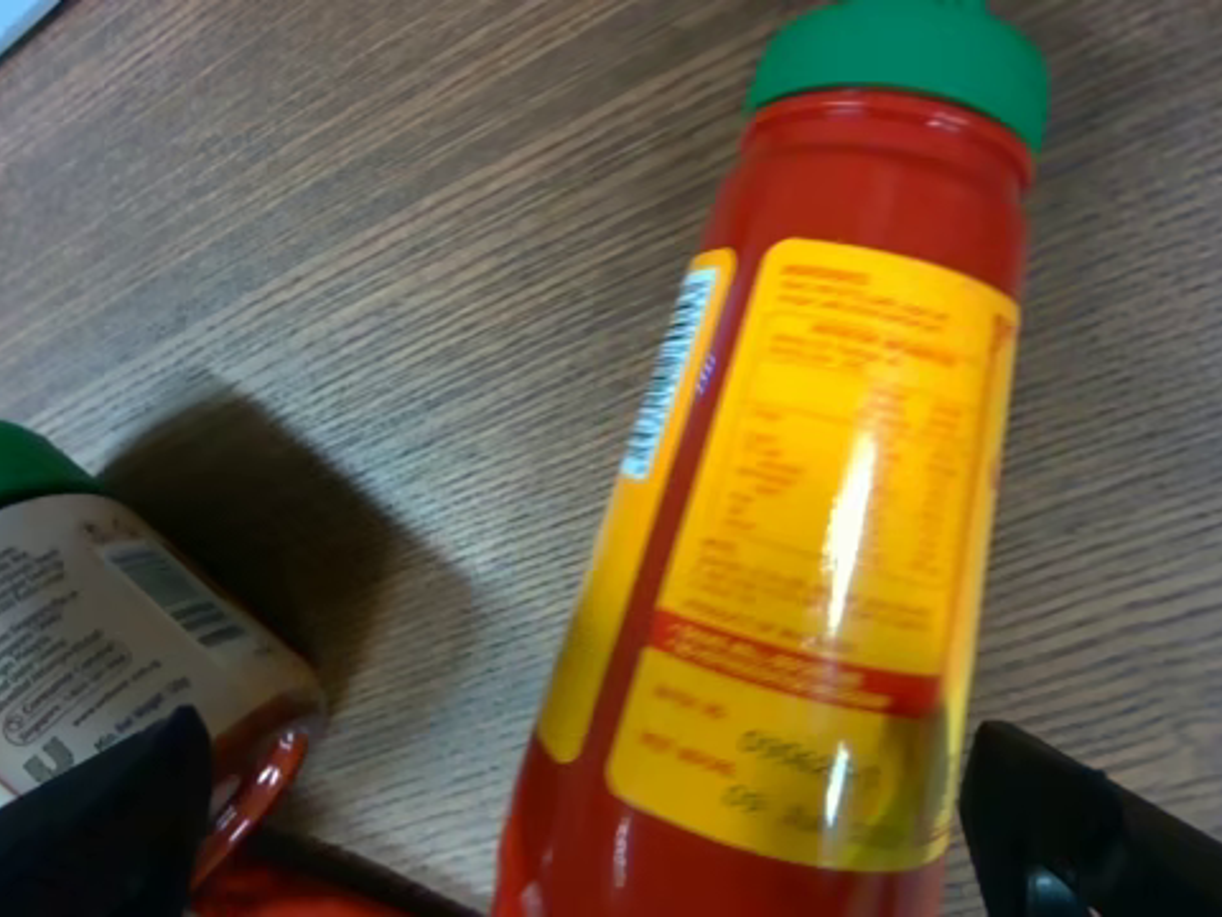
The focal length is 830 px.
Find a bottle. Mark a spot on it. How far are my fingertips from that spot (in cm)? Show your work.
Where the fingertips would meet: pixel (584, 759), depth ≈ 9.5 cm
Bottle: pixel (737, 788), depth ≈ 9.6 cm
Forward = object depth - fingertip depth = 9.6 - 9.5 = 0.1 cm
Right of the fingertips ≈ 1.8 cm
Down from the fingertips ≈ 0.4 cm
Distance = √(forward² + right² + down²) = √(0.1² + 1.8² + 0.4²) = 1.8 cm
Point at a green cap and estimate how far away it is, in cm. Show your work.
Position in the image: (935, 49)
Opposite edges: (776, 40), (1047, 82)
Size in pixels = √((1047 - 776)² + (82 - 40)²) = 274 px
Real size ≈ 3.7 cm
Distance from the camera = focal length × real size / size in pixels = 830 × 3.7 / 274 = 11.2 cm
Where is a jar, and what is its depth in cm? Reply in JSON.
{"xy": [8, 627], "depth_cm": 12.7}
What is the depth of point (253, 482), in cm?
17.9
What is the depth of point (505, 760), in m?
0.167
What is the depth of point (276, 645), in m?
0.154
